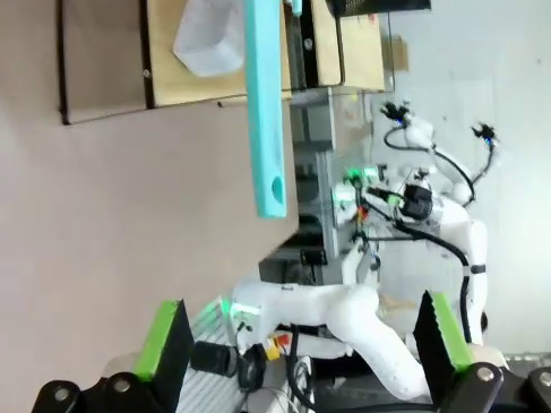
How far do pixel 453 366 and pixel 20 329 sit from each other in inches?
18.68

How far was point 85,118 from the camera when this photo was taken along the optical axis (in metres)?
0.50

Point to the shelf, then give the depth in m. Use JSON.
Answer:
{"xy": [164, 40], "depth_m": 0.411}

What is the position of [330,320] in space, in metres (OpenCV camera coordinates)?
(0.139, 0.290, 1.000)

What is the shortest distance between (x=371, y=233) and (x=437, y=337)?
8.925 feet

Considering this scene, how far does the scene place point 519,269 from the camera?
10.630ft

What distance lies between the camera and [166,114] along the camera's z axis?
662mm

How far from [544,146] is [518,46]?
0.88 metres

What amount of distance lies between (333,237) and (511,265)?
2153 millimetres

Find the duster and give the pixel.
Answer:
(266,61)

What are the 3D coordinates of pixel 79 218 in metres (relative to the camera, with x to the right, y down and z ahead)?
(-0.260, 0.017, 0.500)

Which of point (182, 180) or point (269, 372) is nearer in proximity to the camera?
point (182, 180)

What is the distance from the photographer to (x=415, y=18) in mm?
3204

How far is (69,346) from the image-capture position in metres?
0.47

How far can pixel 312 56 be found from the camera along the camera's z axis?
1.084 feet

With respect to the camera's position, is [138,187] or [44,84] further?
[138,187]

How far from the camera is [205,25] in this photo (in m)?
0.41

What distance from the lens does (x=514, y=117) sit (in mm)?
3013
